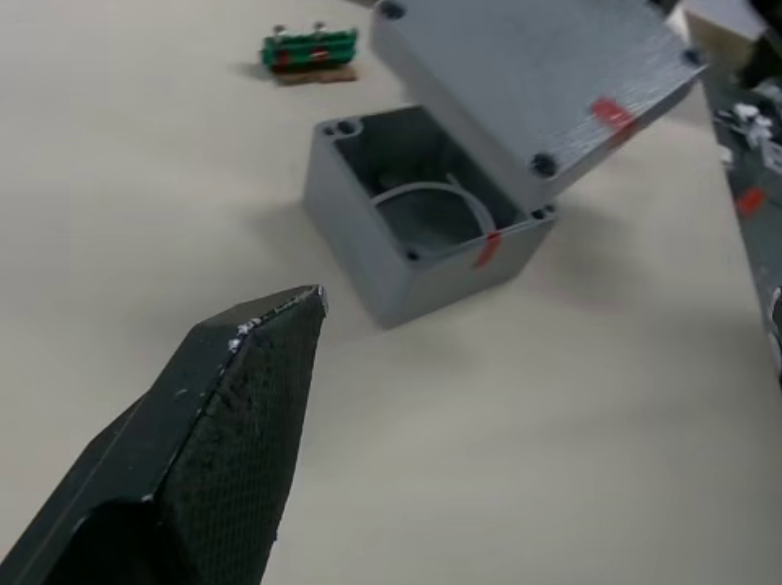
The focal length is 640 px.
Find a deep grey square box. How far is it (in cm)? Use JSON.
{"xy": [373, 233], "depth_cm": 22.1}
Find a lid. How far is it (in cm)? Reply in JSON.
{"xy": [542, 62], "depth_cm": 18.2}
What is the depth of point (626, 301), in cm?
29.3
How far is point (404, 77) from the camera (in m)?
0.180
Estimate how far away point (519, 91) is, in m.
0.176
